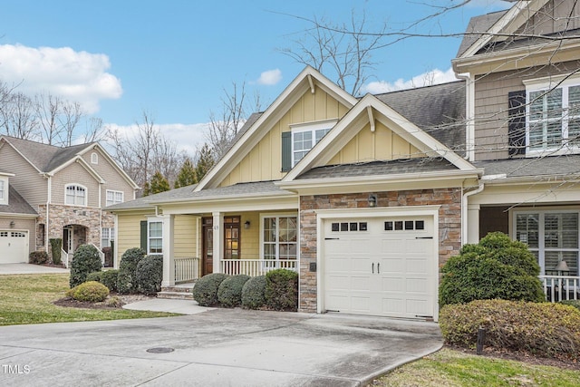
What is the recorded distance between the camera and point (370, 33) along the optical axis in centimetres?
438

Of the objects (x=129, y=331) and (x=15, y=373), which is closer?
(x=15, y=373)

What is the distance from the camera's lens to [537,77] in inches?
422

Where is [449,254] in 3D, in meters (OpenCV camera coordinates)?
(3.27, 1.25, 9.42)

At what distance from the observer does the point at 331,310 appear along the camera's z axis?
10727 millimetres

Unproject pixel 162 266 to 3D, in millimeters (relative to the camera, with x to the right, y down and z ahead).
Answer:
(-4011, 2284, 14453)

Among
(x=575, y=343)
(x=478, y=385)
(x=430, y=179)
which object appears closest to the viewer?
(x=478, y=385)

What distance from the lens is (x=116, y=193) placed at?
33.6m

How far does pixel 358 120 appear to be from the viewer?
11.2m

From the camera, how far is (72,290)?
44.0 ft

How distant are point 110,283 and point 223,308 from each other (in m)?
4.93

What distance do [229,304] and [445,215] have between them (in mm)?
5805

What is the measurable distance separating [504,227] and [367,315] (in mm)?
4131

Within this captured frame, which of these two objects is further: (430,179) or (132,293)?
(132,293)

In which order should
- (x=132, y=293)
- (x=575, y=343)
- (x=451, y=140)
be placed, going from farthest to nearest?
(x=132, y=293), (x=451, y=140), (x=575, y=343)

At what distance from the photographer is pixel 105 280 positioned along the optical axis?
48.1 ft

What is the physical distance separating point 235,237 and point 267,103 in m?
16.4

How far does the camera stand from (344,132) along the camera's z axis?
11312 mm

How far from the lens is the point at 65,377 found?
5402mm

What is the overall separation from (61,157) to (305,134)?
22877 mm

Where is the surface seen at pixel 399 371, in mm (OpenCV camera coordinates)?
(1392, 2264, 5848)

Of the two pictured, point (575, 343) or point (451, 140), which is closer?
point (575, 343)

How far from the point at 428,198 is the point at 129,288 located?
9716 mm
